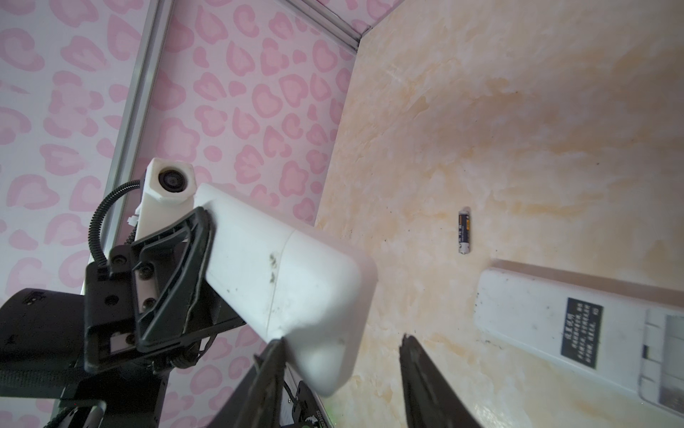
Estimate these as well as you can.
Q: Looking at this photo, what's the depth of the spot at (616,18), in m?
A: About 0.190 meters from the camera.
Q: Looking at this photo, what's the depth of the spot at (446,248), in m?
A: About 0.274 meters from the camera.
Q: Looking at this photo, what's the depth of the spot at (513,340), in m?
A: About 0.188 meters from the camera.
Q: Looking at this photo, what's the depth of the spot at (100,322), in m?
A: About 0.142 meters from the camera.
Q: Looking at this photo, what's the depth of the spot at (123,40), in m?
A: About 0.452 meters from the camera.
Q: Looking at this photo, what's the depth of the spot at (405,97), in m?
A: About 0.394 meters from the camera.
